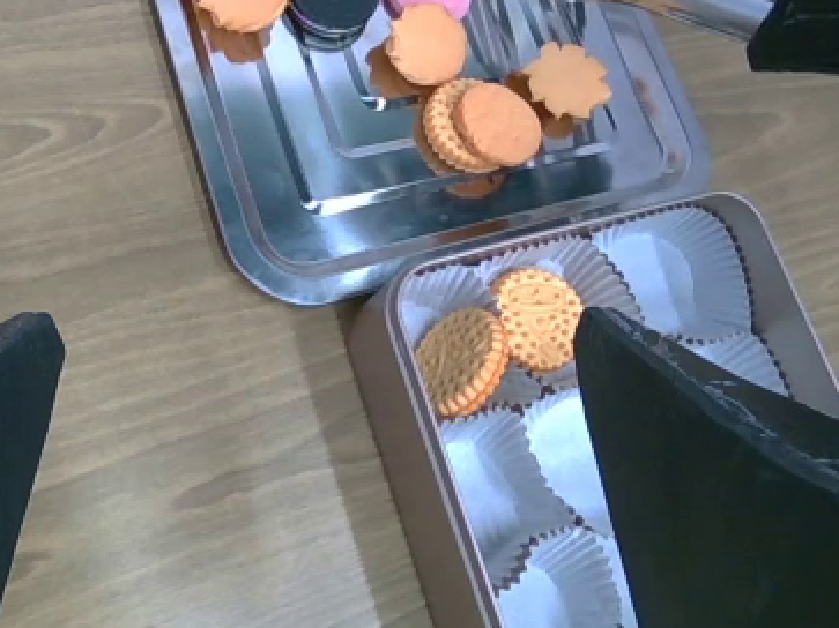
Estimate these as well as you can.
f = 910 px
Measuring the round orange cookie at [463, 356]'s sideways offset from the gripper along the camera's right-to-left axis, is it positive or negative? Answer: Negative.
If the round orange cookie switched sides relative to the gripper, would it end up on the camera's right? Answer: No.
